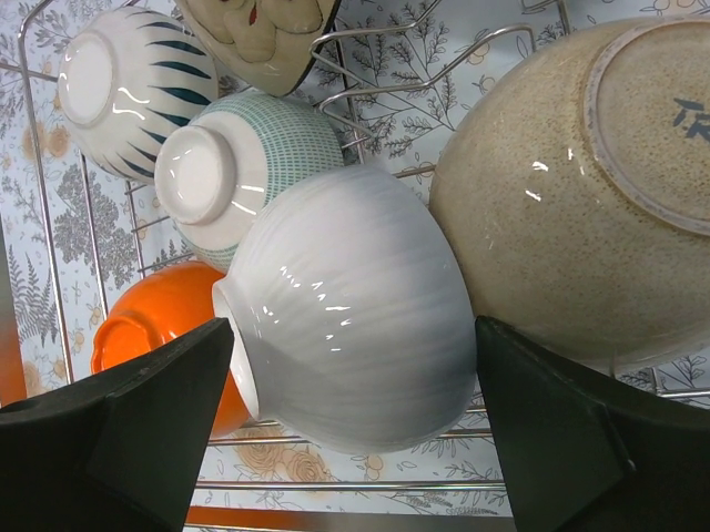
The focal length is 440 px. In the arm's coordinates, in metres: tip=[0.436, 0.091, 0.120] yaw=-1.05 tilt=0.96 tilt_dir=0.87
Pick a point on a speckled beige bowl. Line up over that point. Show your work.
Speckled beige bowl: at (570, 191)
Where the gripper would land: (351, 326)
Error right in the image ≈ 0.068 m
Error up in the image ≈ 0.038 m
Image right, in the arm's axes = (cos(yaw), sin(yaw)) = (cos(-1.05), sin(-1.05)) = (0.498, -0.867)
Image up, in the arm's axes = (-sin(yaw), cos(yaw)) = (0.867, 0.498)
Move = error right · image right + error up · image up = 0.068 · (0.498, -0.867) + 0.038 · (0.867, 0.498) = (0.067, -0.040) m
Goal = tip + move = (0.436, 0.091) + (0.067, -0.040) = (0.503, 0.051) m
Length of the move = √(0.067² + (-0.040)²) = 0.078 m
Lined up already (within 0.02 m)? 0.078 ≥ 0.02, so no
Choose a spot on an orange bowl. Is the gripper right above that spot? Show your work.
Orange bowl: at (169, 304)
Where the gripper would land: (351, 326)
Error right in the image ≈ -0.133 m
Error up in the image ≈ 0.001 m
Image right, in the arm's axes = (cos(yaw), sin(yaw)) = (cos(-1.05), sin(-1.05)) = (0.498, -0.867)
Image up, in the arm's axes = (-sin(yaw), cos(yaw)) = (0.867, 0.498)
Move = error right · image right + error up · image up = -0.133 · (0.498, -0.867) + 0.001 · (0.867, 0.498) = (-0.065, 0.116) m
Goal = tip + move = (0.436, 0.091) + (-0.065, 0.116) = (0.371, 0.207) m
Length of the move = √((-0.065)² + 0.116²) = 0.133 m
Lined up (within 0.02 m)? 0.133 ≥ 0.02, so no
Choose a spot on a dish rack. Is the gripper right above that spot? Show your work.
Dish rack: at (356, 85)
Where the gripper would land: (351, 326)
Error right in the image ≈ -0.048 m
Error up in the image ≈ 0.133 m
Image right, in the arm's axes = (cos(yaw), sin(yaw)) = (cos(-1.05), sin(-1.05)) = (0.498, -0.867)
Image up, in the arm's axes = (-sin(yaw), cos(yaw)) = (0.867, 0.498)
Move = error right · image right + error up · image up = -0.048 · (0.498, -0.867) + 0.133 · (0.867, 0.498) = (0.091, 0.108) m
Goal = tip + move = (0.436, 0.091) + (0.091, 0.108) = (0.527, 0.199) m
Length of the move = √(0.091² + 0.108²) = 0.141 m
Lined up (within 0.02 m)? 0.141 ≥ 0.02, so no
